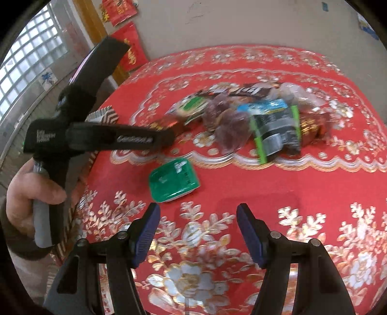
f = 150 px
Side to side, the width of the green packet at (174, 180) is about 55 millimeters.
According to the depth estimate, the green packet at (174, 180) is 157 millimeters from the camera.
